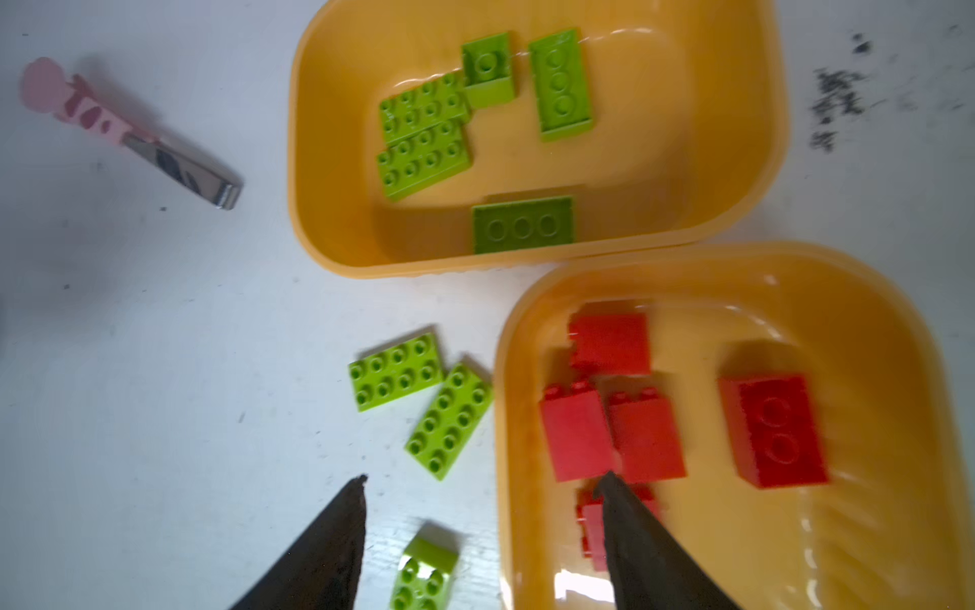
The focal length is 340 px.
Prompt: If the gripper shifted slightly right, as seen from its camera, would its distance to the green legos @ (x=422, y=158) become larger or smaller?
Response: Larger.

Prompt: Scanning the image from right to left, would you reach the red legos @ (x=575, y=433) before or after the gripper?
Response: Before.

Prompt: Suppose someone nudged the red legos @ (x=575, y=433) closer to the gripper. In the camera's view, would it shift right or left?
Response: Left.

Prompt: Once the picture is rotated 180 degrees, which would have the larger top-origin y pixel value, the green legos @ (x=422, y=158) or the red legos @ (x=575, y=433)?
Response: The green legos.

